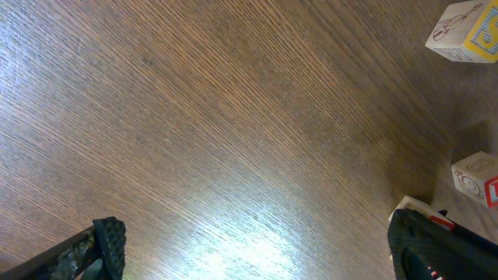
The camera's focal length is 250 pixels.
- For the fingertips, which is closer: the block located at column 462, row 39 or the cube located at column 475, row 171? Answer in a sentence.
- The jaws are nearer to one of the block located at column 462, row 39 and the cube located at column 475, row 171, namely the block.
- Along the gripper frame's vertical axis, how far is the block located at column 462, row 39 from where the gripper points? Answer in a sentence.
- The TCP, moving up or down in the tool frame to center on the block located at column 462, row 39, needs to go 0.060 m up.
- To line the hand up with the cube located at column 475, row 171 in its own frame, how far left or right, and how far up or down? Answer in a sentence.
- To line the gripper up with the cube located at column 475, row 171 in its own frame, it should move 0.190 m right and 0.044 m down.
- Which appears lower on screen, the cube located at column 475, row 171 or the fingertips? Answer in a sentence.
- The fingertips are lower in the photo.
